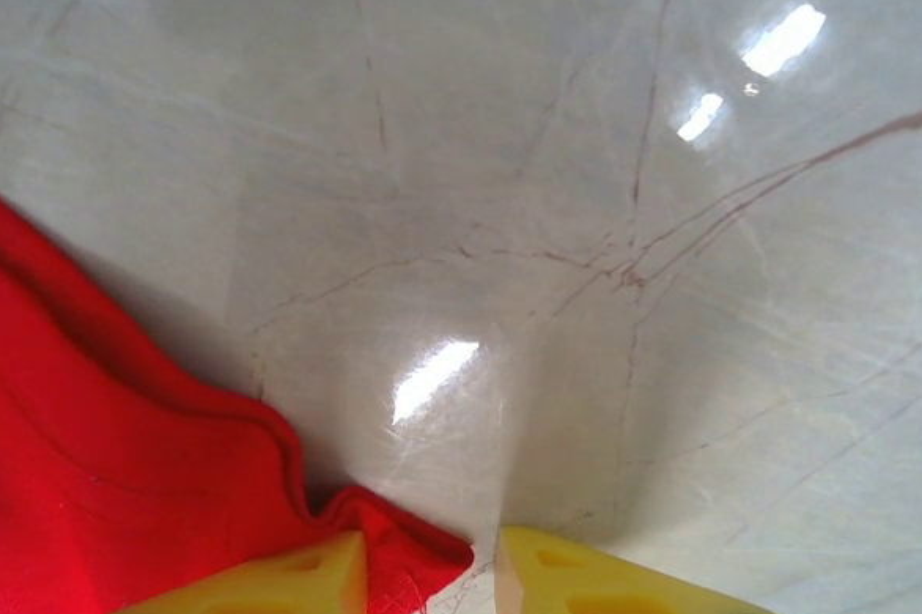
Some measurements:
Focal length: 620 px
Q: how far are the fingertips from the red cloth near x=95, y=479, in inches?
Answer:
1.9 in.
